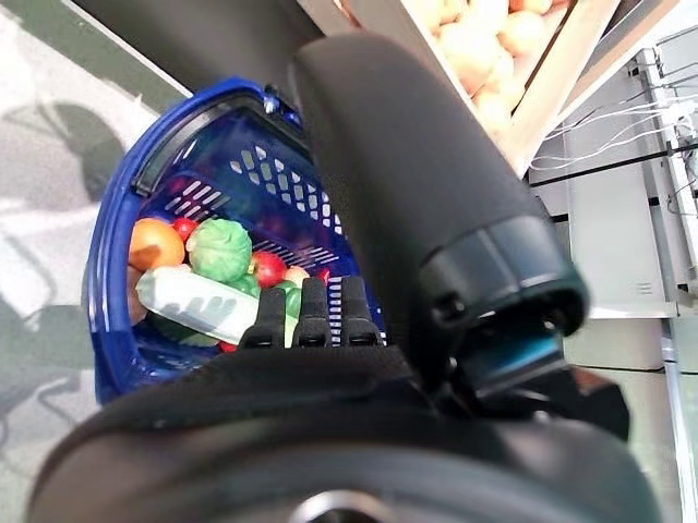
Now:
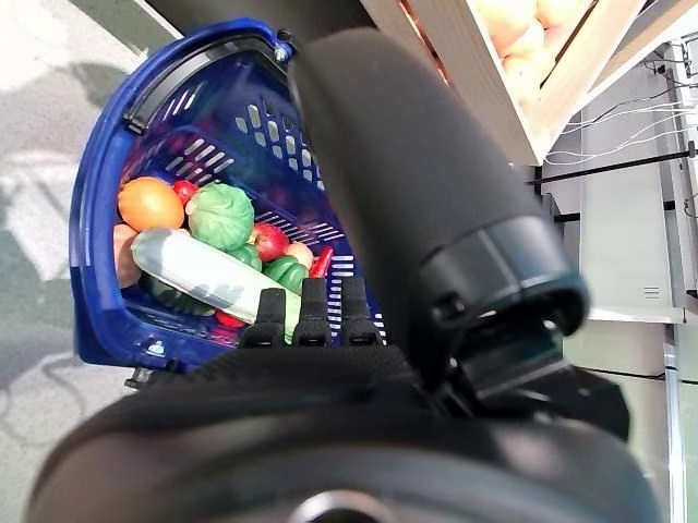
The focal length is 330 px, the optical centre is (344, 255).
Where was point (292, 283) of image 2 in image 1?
[292, 308]
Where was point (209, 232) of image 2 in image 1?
[210, 267]
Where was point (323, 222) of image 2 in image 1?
[318, 247]
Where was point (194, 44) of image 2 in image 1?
[192, 108]
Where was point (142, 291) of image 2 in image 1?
[149, 329]
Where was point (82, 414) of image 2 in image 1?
hidden
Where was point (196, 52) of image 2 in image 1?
[194, 116]
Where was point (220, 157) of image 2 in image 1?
[217, 195]
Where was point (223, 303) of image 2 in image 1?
[225, 334]
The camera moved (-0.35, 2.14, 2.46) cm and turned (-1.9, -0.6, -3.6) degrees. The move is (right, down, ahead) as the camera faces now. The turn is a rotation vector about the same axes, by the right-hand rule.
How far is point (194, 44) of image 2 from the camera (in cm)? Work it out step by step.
Same point in image 1: (192, 108)
Lens distortion: small
With the camera's turn undone = (192, 108) rotated by (1.9, 0.6, 3.6) degrees = (204, 86)
Disparity in y = 86 − 44 = 42 px
Pixels from centre = 86 − 255 = -169 px
Depth = (focal length × move down − pixels from centre × move ahead) / disparity = (330 × 2.14 − (-169) × 2.46) / 42 = (706.2 − (-415.74)) / 42 = 1121.94 / 42 = 26.7 cm
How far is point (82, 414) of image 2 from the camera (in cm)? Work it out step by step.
Same point in image 1: hidden, so can't triangulate
Depth ≈ 36.2 cm
